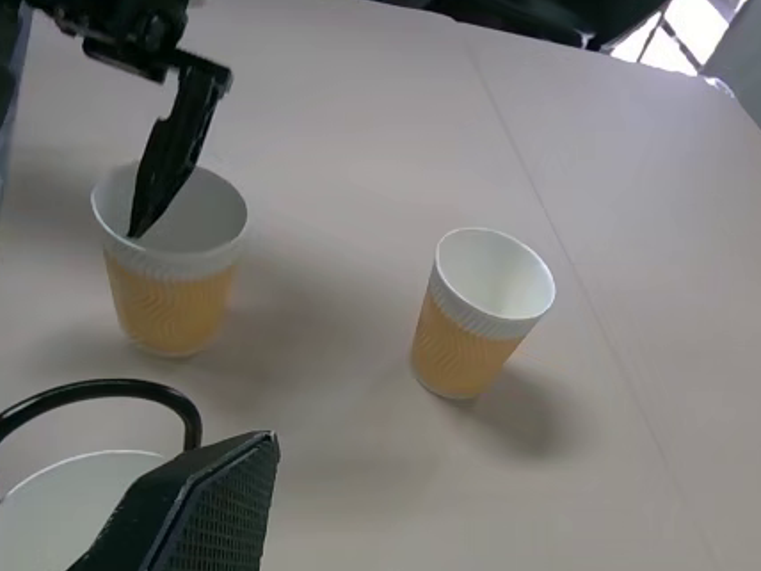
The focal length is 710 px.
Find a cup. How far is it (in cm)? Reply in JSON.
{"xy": [491, 289], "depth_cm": 43.1}
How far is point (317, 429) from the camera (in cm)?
37.7
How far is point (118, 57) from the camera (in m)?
0.300
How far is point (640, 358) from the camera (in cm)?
50.8
